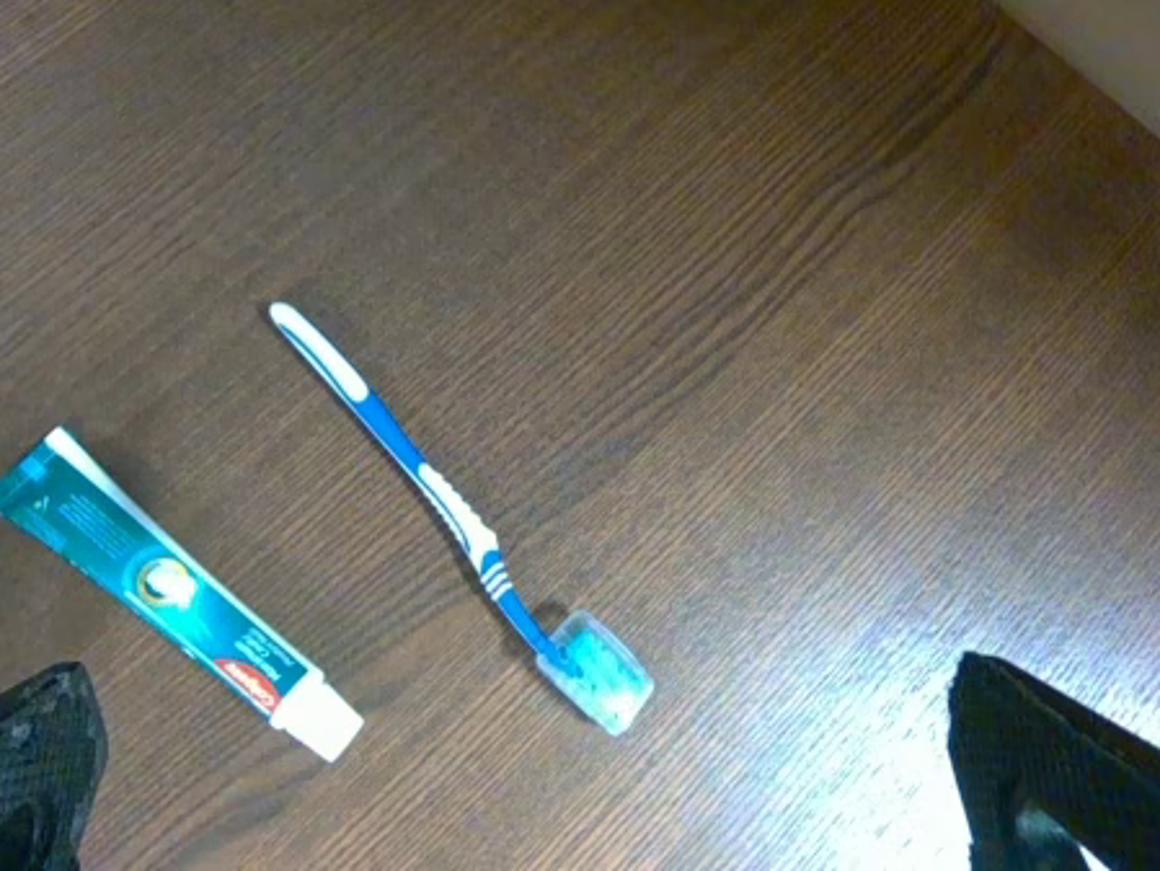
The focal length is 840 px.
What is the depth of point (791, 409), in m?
0.312
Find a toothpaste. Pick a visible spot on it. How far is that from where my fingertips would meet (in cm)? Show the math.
Where the fingertips would meet: at (499, 711), depth ≈ 9.5 cm
Toothpaste: at (58, 494), depth ≈ 27.6 cm
Forward = object depth - fingertip depth = 27.6 - 9.5 = 18.1 cm
Right of the fingertips ≈ -14.7 cm
Down from the fingertips ≈ -0.4 cm
Distance = √(forward² + right² + down²) = √(18.1² + (-14.7)² + (-0.4)²) = 23.3 cm
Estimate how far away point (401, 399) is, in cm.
30.4
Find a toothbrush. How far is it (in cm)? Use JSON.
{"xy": [587, 662], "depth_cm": 27.1}
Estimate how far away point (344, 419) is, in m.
0.301
